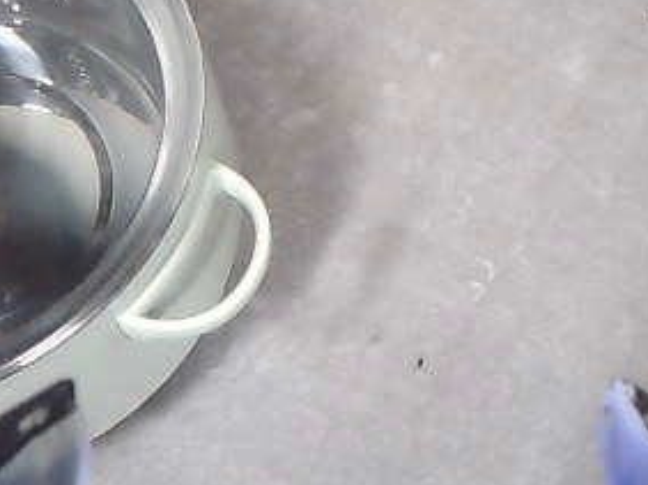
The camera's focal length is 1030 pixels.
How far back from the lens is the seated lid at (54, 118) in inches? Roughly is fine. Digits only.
20
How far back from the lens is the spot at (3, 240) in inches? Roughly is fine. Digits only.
19
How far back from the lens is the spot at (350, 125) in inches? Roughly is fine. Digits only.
21
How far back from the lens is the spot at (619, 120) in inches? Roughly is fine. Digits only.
21
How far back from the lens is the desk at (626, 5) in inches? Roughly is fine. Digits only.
22
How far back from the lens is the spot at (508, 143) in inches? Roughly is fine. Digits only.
21
